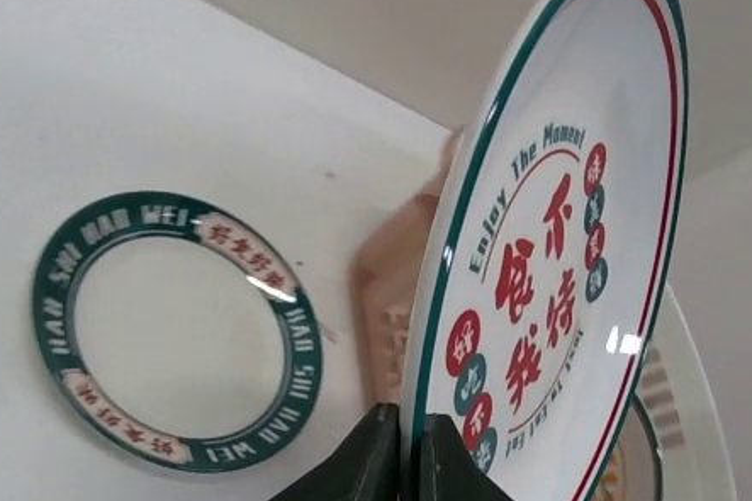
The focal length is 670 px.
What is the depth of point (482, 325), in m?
0.190
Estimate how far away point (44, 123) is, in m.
0.436
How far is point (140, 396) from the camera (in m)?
0.407
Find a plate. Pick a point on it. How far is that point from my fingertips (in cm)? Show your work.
Where the fingertips would meet: pixel (408, 422), depth ≈ 14.9 cm
Plate: pixel (201, 376), depth ≈ 44.3 cm
Ahead = object depth - fingertip depth = 44.3 - 14.9 = 29.4 cm
Right of the fingertips ≈ -15.0 cm
Down from the fingertips ≈ 0.2 cm
Total distance = √(ahead² + right² + down²) = √(29.4² + (-15.0)² + 0.2²) = 33.0 cm
